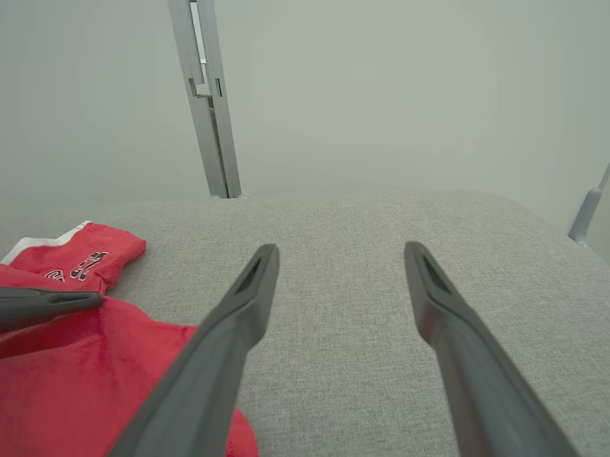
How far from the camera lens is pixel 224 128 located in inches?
28.03

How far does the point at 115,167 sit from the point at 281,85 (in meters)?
0.429

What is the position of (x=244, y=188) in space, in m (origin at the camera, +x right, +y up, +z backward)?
(-0.147, 0.097, -0.785)

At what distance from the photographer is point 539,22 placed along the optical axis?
23.41 inches

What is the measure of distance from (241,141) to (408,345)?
613 mm

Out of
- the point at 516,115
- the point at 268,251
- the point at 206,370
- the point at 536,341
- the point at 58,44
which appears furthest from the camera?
the point at 516,115

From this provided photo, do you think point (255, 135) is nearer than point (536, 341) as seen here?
No

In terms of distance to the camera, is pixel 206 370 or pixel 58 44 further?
pixel 58 44

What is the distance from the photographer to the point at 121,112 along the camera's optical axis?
689 millimetres

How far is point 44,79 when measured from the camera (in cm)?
65.4

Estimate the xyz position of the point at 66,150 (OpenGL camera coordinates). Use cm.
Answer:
(-53.5, 17.5, -73.0)

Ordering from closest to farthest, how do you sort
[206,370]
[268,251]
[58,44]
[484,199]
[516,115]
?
[206,370], [268,251], [484,199], [58,44], [516,115]

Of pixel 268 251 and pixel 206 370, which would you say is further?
pixel 268 251

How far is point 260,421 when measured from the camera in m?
0.194

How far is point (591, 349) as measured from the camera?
0.223 metres

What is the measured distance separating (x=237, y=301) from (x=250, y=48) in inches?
26.35

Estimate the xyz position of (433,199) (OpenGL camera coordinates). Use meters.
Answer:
(0.192, 0.043, -0.454)

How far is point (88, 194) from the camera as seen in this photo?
78.5 cm

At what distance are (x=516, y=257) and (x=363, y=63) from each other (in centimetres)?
50.5

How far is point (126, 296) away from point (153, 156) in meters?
0.540

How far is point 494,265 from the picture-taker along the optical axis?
1.020ft

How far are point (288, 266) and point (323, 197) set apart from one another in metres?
0.181

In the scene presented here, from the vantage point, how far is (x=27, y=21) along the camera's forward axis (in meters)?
0.600
